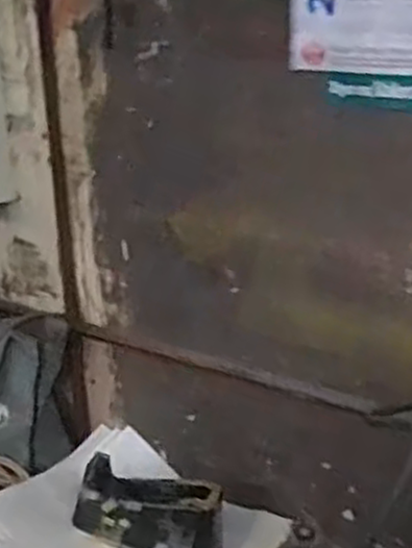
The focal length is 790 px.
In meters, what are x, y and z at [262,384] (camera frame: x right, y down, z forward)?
(0.076, 0.153, 1.086)

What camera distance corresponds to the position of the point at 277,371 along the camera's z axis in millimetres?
1050

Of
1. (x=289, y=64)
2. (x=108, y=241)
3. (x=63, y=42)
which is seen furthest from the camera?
(x=108, y=241)

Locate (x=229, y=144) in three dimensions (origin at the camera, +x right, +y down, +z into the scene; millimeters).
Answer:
(28, -155, 962)

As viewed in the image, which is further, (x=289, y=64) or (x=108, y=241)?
(x=108, y=241)

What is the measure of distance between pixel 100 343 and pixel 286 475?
34.0cm

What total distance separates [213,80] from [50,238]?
0.371 meters

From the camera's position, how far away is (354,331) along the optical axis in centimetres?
96.9

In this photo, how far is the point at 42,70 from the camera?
3.467 ft

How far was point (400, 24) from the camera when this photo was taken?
2.707 feet

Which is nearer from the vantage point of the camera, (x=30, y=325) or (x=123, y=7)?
(x=123, y=7)

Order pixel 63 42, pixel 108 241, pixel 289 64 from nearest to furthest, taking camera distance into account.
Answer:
pixel 289 64 → pixel 63 42 → pixel 108 241

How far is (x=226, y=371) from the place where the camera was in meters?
1.106

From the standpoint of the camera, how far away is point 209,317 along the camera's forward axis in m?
1.079

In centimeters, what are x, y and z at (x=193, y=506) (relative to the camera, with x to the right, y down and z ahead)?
(-1.7, 30.5, 101.8)

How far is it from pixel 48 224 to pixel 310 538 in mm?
647

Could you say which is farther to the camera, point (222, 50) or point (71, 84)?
point (71, 84)

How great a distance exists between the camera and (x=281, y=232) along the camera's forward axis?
38.47 inches

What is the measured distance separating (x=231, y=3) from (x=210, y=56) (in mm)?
66

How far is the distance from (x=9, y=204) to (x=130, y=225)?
0.708 ft

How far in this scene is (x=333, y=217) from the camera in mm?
930

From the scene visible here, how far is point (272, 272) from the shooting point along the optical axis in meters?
1.004

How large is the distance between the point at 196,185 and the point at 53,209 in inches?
9.76
